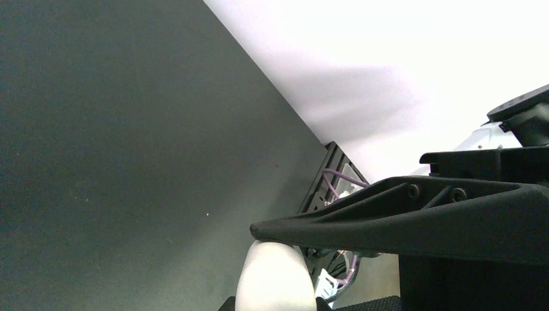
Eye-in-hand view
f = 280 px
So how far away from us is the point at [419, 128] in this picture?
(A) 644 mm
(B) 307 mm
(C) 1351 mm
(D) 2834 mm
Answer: (A)
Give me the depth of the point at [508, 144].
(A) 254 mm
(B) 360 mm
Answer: (B)
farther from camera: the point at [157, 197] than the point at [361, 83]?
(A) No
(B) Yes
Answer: (A)
